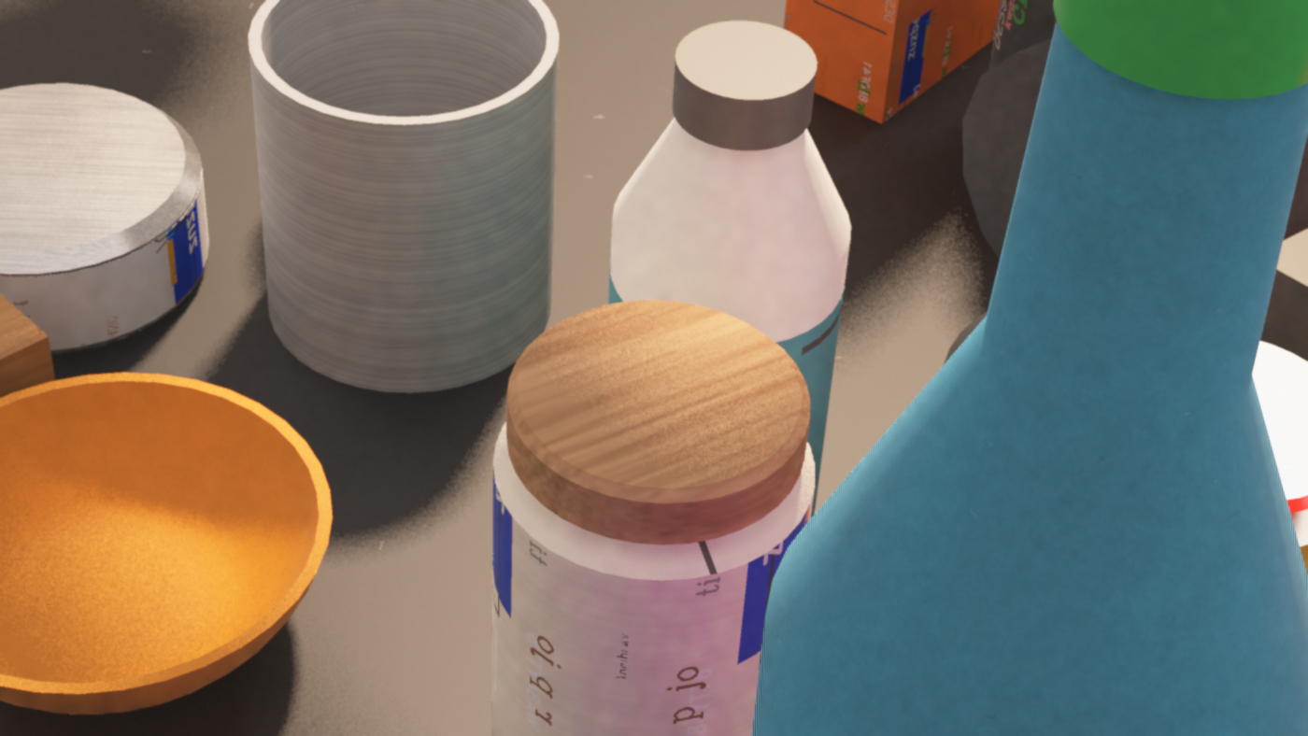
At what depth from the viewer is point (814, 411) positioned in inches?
21.43

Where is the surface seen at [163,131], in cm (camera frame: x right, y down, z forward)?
(-13.5, -6.5, 65.1)

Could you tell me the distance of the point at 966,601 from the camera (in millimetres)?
282

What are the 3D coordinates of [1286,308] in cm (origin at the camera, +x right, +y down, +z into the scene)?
(16.9, -1.6, 63.1)

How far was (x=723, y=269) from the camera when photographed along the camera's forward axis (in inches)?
19.94

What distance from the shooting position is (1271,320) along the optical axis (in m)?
0.637

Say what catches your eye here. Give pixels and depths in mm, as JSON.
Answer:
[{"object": "jar", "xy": [643, 521], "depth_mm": 446}, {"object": "bowl", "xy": [147, 538], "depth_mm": 576}]

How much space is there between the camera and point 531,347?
18.60 inches

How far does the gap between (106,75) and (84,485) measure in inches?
7.69

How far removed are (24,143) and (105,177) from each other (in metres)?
0.028

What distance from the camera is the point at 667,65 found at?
0.751 m

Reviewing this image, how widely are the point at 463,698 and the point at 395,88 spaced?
18.9cm

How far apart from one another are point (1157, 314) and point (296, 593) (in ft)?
1.003

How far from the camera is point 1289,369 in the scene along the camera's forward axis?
504mm

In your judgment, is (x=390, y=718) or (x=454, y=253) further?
(x=454, y=253)

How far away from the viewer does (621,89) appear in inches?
29.12

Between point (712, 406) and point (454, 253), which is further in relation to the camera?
point (454, 253)

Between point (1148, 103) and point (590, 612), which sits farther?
point (590, 612)
